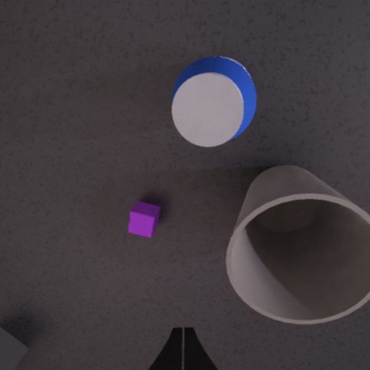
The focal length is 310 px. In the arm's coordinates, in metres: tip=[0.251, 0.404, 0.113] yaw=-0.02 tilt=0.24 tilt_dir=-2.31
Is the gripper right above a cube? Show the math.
Cube: at (143, 219)
Going straight down, the gripper lands at: (206, 221)
Gap right in the picture ≈ -0.049 m
Gap up in the picture ≈ 0.009 m
Picture right, in the arm's axes = (cos(yaw), sin(yaw)) = (cos(-0.02), sin(-0.02)) = (1.000, -0.020)
Picture up, in the arm's axes = (-sin(yaw), cos(yaw)) = (0.020, 1.000)
Move = gap right * picture right + gap up * picture up = -0.049 * (1.000, -0.020) + 0.009 * (0.020, 1.000) = (-0.049, 0.010) m
Goal = tip + move = (0.251, 0.404) + (-0.049, 0.010) = (0.202, 0.414) m
Distance to move = sqrt((-0.049)^2 + 0.010^2) = 0.050 m
Lined up (within 0.02 m)? 0.050 >= 0.02, so no
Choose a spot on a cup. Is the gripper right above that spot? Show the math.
Cup: at (304, 249)
Going straight down, the gripper lands at: (206, 221)
Gap right in the picture ≈ 0.078 m
Gap up in the picture ≈ -0.002 m
Picture right, in the arm's axes = (cos(yaw), sin(yaw)) = (cos(-0.02), sin(-0.02)) = (1.000, -0.020)
Picture up, in the arm's axes = (-sin(yaw), cos(yaw)) = (0.020, 1.000)
Move = gap right * picture right + gap up * picture up = 0.078 * (1.000, -0.020) + (-0.002) * (0.020, 1.000) = (0.078, -0.004) m
Goal = tip + move = (0.251, 0.404) + (0.078, -0.004) = (0.329, 0.400) m
Distance to move = sqrt(0.078^2 + (-0.004)^2) = 0.078 m
Lined up (within 0.02 m)? 0.078 >= 0.02, so no
